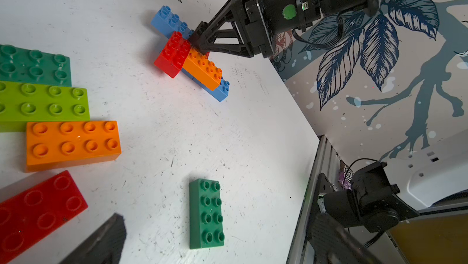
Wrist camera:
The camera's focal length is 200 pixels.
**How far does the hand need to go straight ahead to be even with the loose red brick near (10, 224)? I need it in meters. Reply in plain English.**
The along-axis distance from the fingertips to the loose red brick near (10, 224) works out to 0.014 meters.

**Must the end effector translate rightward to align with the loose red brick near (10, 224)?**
no

